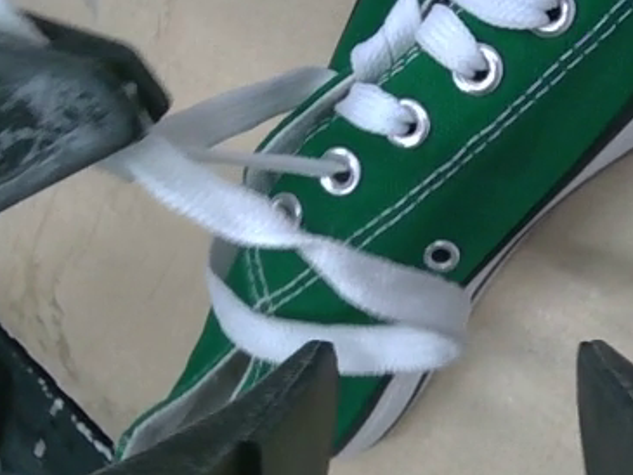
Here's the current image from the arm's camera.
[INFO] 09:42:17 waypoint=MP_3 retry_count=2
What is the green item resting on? The green shoe is resting on a light tan surface.
The shoe at pixel 529,78 — depth (inches)? Around 5 inches
Estimate the camera's range to point 156,318. In inches, please. Around 13 inches
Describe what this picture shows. A green sneaker with white laces lies on a pale surface, with dark gripper fingers at the bottom and another dark tool holding the lace at the upper left.
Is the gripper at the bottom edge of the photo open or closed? Open
Estimate the real-world distance between point 156,318 and the shoe at pixel 529,78. In inches, please. Around 9 inches
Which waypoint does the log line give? The log line gives the waypoint as MP_3.
